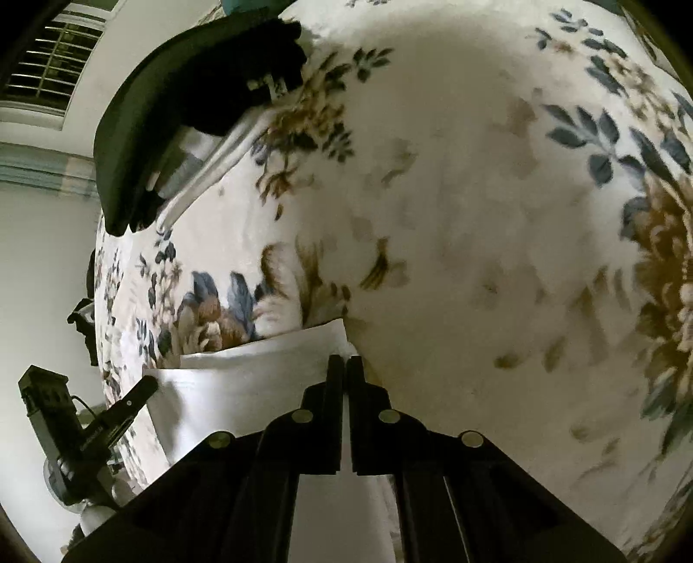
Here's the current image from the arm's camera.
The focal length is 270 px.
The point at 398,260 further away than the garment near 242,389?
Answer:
No
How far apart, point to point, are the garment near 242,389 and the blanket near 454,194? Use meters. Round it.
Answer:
About 0.21 m
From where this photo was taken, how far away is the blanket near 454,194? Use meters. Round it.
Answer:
About 0.14 m
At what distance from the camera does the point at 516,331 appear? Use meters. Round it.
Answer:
About 0.12 m
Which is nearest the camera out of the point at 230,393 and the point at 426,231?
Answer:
The point at 426,231
